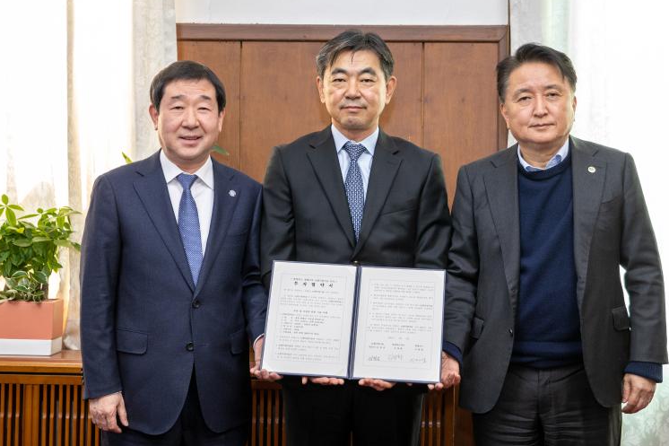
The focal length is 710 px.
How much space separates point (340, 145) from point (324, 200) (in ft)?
0.65

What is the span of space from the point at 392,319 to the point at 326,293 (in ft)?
0.63

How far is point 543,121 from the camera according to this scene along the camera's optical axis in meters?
1.96

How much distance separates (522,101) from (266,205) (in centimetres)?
80

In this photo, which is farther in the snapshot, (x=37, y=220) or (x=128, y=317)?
(x=37, y=220)

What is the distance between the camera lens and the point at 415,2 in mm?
3173

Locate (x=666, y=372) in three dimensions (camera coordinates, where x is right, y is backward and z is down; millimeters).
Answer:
(1299, -2743, 585)

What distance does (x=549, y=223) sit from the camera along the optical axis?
1.98 meters

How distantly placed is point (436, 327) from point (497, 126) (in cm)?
150

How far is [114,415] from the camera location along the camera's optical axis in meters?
1.93

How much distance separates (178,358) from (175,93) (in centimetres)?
75

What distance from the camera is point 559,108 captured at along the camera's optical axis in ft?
6.50

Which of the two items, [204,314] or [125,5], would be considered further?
[125,5]

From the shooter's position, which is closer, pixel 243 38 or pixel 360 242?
pixel 360 242

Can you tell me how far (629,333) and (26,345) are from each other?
7.39 ft

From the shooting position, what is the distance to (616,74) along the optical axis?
2.84m

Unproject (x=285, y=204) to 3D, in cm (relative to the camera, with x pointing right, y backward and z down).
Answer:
(-14, -209, -6)

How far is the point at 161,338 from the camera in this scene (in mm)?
1959

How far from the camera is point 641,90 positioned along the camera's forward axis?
9.24ft

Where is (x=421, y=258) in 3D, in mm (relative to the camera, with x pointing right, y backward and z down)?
(254, -2074, 105)

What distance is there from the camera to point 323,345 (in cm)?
194
